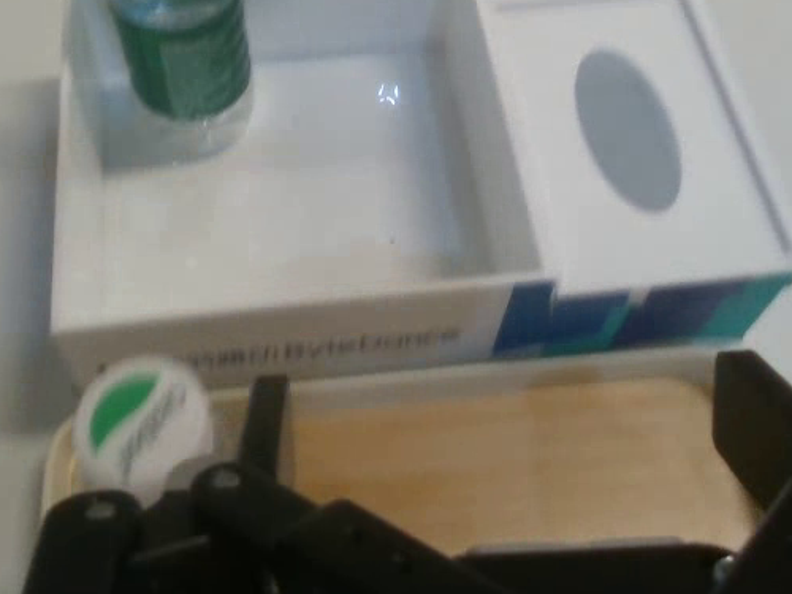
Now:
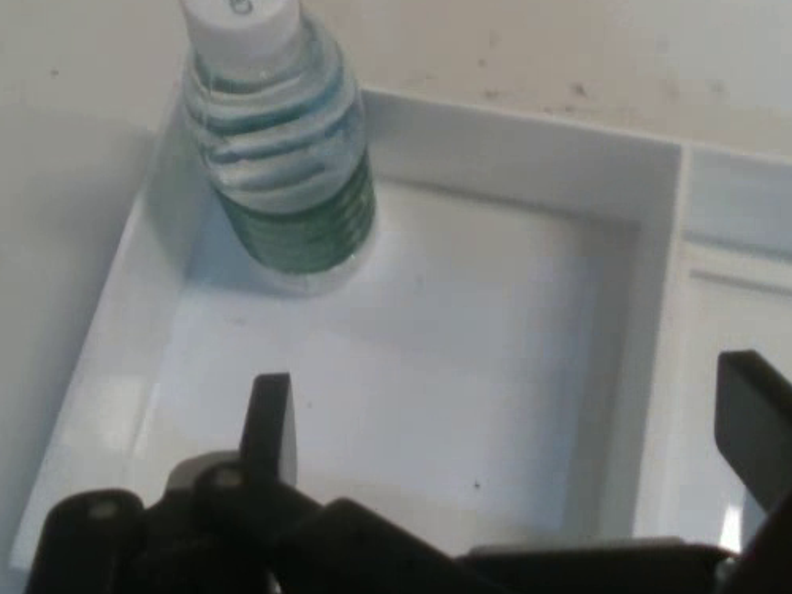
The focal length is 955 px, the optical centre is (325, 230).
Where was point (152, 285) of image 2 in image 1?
[86, 154]
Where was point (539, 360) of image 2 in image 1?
[407, 149]
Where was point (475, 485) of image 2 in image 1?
[393, 243]
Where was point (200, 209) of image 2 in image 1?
[99, 113]
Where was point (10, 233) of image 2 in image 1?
out of view
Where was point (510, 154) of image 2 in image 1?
out of view
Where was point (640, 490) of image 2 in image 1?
[514, 141]
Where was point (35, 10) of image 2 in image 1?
out of view
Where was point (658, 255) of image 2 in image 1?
[468, 27]
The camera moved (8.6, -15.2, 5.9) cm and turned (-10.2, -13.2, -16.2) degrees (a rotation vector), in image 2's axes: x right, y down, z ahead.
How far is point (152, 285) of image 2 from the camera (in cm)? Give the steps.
Same point in image 1: (86, 154)
Lens distortion: small
Corrected for the turn = (86, 154) rotated by (10.2, 13.2, 16.2) degrees = (359, -49)
Parallax in y = -49 - 285 = -334 px
Pixels from centre = -49 - 230 = -279 px
Depth = (focal length × move down - pixels from centre × move ahead) / parallax = (955 × (-15.2) - (-279) × 5.9) / (-334) = (-14516 - (-1646.1)) / (-334) = -12869.9 / (-334) = 38.5 cm
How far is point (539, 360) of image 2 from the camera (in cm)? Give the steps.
Same point in image 1: (407, 149)
Lens distortion: small
Corrected for the turn = (407, 149) rotated by (10.2, 13.2, 16.2) degrees = (688, 28)
Parallax in y = 28 - 360 = -332 px
Pixels from centre = 28 - 230 = -202 px
Depth = (focal length × move down - pixels from centre × move ahead) / parallax = (955 × (-15.2) - (-202) × 5.9) / (-332) = (-14516 - (-1191.8)) / (-332) = -13324.2 / (-332) = 40.1 cm
